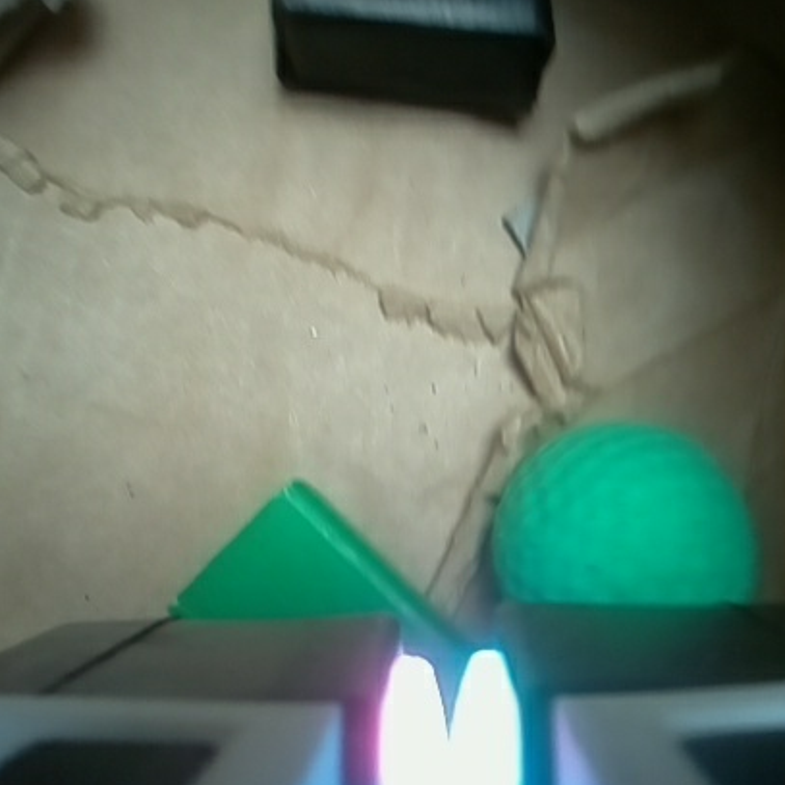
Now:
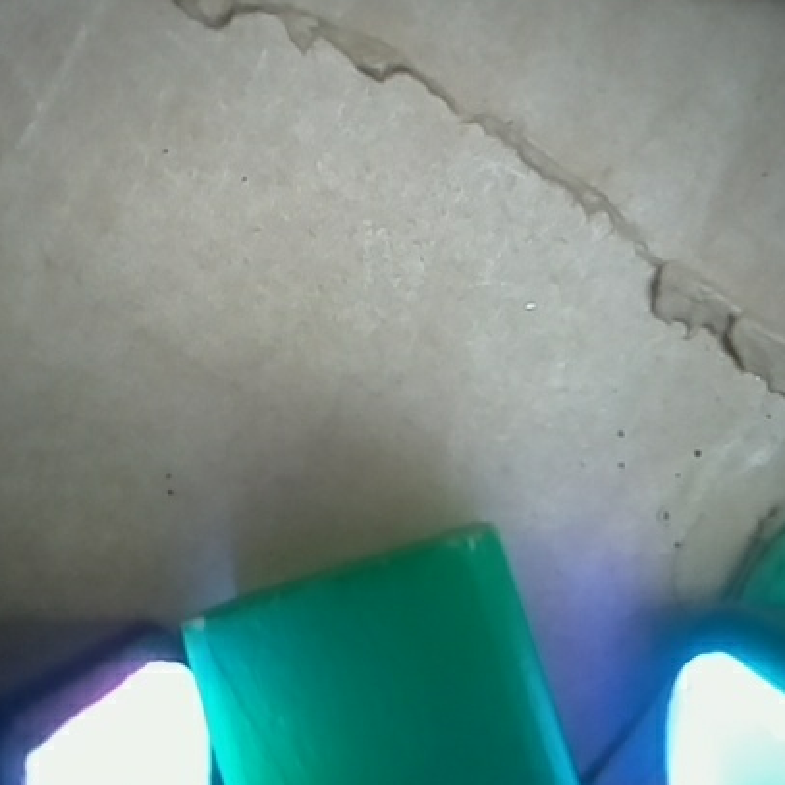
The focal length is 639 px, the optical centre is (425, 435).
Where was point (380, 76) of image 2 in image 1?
[194, 225]
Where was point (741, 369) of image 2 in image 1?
[443, 333]
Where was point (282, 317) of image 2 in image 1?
[172, 374]
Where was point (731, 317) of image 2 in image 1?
[427, 306]
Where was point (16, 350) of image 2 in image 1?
[18, 433]
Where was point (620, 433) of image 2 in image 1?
[385, 390]
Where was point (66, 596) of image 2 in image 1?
[84, 572]
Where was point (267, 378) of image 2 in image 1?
[173, 411]
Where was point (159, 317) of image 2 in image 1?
[100, 392]
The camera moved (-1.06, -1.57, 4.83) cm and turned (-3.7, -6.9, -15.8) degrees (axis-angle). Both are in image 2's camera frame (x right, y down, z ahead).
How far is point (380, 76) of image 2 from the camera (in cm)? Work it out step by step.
In image 1: (194, 225)
Lens distortion: too large to triangulate
Depth by eye ~ 6.5 cm
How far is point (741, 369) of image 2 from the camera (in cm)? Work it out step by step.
In image 1: (443, 333)
Lens distortion: small
Without the rotation = (443, 333) rotated by (3.7, 6.9, 15.8) degrees = (554, 309)
Parallax in x = 554 - 741 = -187 px
Pixels from centre = 554 - 425 = 129 px
Depth = (focal length * move right - pixels from centre * move ahead) / parallax = (639 * (-1.06) - 129 * 4.83) / (-187) = (-677.34 - 623.07) / (-187) = -1300.41 / (-187) = 7.0 cm
